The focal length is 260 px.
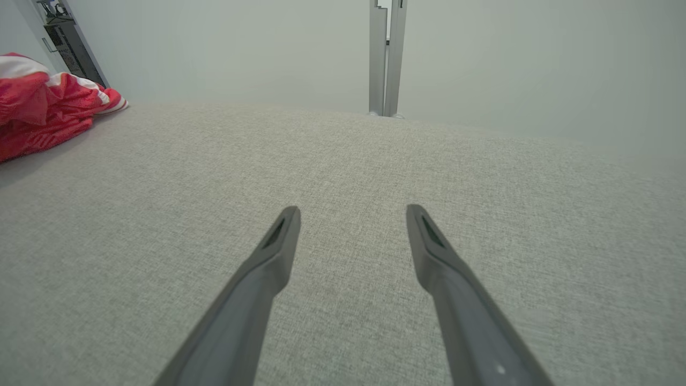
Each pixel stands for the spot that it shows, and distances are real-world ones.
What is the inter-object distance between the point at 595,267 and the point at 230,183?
27.2 cm

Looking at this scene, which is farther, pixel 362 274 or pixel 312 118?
pixel 312 118

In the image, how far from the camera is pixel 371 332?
0.444 ft

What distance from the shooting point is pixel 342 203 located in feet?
0.681

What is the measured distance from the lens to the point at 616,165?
0.249 meters

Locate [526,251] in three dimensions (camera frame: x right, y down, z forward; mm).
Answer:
(118, 38, 167)

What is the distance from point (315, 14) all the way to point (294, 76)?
0.533ft

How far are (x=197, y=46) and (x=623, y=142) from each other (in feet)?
3.546

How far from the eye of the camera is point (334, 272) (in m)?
0.162

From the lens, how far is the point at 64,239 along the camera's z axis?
0.196 meters

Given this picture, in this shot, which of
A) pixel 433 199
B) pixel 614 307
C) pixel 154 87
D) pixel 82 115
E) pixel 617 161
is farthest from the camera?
pixel 154 87

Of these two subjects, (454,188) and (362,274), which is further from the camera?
(454,188)

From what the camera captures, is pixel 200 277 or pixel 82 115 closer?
pixel 200 277

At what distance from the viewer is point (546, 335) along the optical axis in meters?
0.129

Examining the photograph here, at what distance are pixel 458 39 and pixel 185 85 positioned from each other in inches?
31.61

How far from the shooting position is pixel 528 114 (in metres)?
0.578

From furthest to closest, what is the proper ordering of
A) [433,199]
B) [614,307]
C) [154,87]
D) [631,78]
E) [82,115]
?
[154,87], [631,78], [82,115], [433,199], [614,307]

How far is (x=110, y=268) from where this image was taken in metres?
0.173

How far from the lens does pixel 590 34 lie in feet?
1.507

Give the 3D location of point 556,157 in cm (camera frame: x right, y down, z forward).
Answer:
(21.8, -3.5, 26.3)

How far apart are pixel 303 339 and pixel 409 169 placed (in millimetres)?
165

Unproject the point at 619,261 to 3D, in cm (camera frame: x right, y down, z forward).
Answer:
(17.5, 4.4, 15.9)

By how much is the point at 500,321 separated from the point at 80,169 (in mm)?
387
